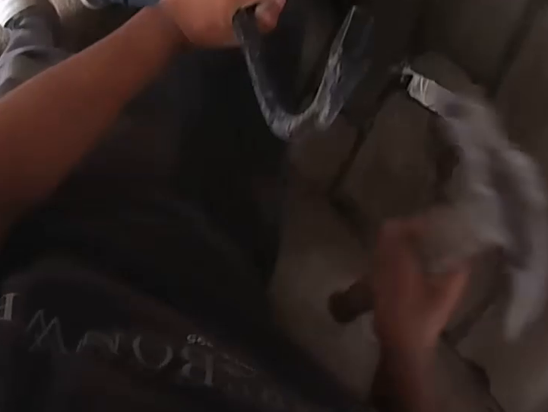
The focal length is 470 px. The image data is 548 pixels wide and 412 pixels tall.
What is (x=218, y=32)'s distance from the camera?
0.369 m

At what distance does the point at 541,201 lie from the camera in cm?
20.6

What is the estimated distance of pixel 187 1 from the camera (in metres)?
0.378

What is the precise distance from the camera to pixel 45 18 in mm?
946

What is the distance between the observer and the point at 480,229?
23.4 centimetres

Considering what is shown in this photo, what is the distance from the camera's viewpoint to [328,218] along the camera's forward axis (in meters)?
1.032

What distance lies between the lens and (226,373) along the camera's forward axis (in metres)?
0.243

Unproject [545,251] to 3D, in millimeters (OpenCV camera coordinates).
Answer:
(140, 29, 209)

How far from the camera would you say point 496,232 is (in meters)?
0.222

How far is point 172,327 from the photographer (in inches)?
10.09
